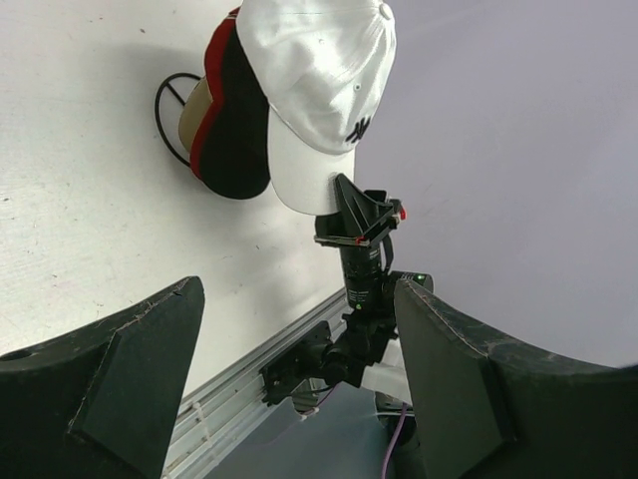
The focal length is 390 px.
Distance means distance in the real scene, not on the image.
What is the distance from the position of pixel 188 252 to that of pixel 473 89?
58.4 centimetres

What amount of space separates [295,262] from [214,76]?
15.52 inches

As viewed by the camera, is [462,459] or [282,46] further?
[282,46]

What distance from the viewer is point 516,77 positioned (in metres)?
0.677

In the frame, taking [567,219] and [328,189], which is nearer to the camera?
[328,189]

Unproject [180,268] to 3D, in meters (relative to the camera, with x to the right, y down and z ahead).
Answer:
(-0.177, 0.035, 0.531)

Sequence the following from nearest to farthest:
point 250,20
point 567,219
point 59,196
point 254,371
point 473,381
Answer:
point 473,381 → point 250,20 → point 59,196 → point 254,371 → point 567,219

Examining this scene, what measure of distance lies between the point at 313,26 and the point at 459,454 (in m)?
0.410

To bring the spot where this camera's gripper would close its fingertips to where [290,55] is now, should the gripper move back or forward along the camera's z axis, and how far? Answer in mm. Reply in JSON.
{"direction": "forward", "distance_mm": 239}

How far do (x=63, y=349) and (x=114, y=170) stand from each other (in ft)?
1.462

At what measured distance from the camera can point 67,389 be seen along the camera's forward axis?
2.70 inches

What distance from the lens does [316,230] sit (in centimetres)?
52.5

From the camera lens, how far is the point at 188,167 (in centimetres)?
55.8

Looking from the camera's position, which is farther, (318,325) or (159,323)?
(318,325)

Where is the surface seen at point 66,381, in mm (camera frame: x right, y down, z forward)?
(-43, 24, 68)

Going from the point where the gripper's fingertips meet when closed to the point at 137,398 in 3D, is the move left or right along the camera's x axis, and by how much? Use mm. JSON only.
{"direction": "left", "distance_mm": 37}

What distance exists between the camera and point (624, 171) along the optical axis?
0.626 metres

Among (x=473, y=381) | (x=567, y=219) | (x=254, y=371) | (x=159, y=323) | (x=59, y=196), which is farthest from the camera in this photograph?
(x=567, y=219)

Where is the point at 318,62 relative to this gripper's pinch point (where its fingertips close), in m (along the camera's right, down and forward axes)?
(0.012, -0.200, 0.245)

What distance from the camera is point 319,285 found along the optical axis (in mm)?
800

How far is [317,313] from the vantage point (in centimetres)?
78.3

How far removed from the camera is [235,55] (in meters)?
0.411

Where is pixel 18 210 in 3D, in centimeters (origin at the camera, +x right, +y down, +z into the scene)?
(-29.0, -3.3, 38.3)

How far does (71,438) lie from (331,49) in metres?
0.411

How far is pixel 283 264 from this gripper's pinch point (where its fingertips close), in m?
0.566

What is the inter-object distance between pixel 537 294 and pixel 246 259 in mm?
555

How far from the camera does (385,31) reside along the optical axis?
401mm
